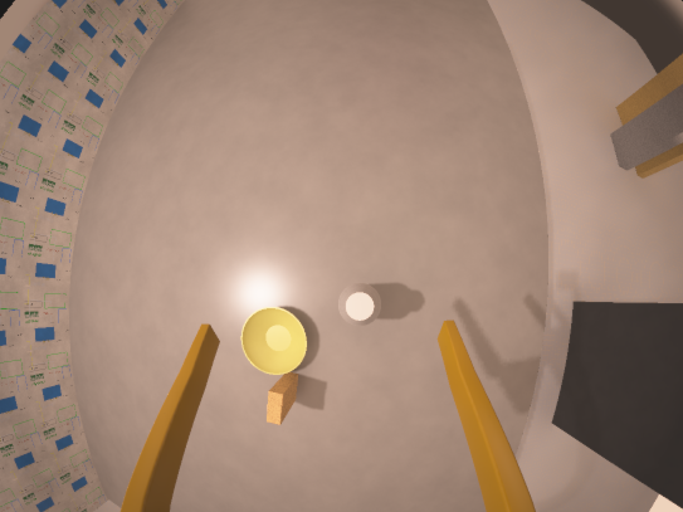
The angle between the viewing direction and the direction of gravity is 8 degrees.
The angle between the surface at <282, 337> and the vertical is 89 degrees.
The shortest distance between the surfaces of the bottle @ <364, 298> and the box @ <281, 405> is 129 mm.
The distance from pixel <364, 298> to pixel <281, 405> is 185 mm.
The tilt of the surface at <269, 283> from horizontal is 0 degrees.
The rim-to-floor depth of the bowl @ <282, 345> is 29 mm.
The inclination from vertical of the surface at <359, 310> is 90 degrees.
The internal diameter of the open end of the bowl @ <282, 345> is 102 mm.
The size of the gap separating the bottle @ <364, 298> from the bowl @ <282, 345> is 65 mm.
